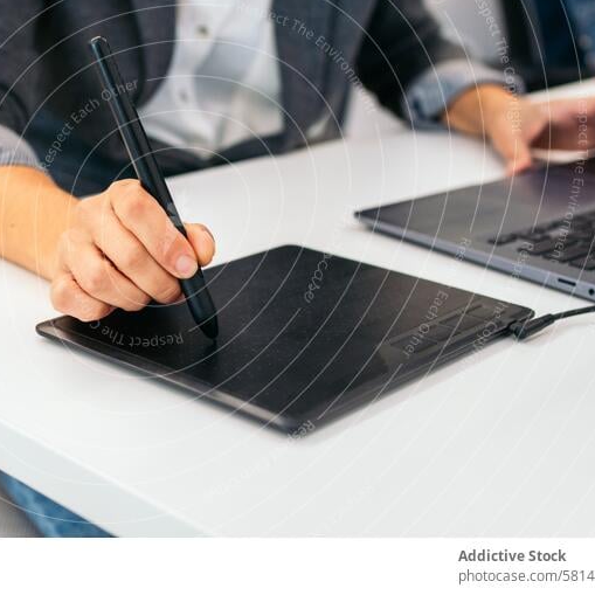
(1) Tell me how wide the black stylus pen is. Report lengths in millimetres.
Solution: Just about 10 millimeters.
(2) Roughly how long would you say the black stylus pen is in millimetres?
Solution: Roughly 156 millimeters at its longest.
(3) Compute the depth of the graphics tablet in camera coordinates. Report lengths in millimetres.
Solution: Maybe 655 millimeters.
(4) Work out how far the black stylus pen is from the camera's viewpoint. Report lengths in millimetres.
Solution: I'd estimate 681 millimeters.
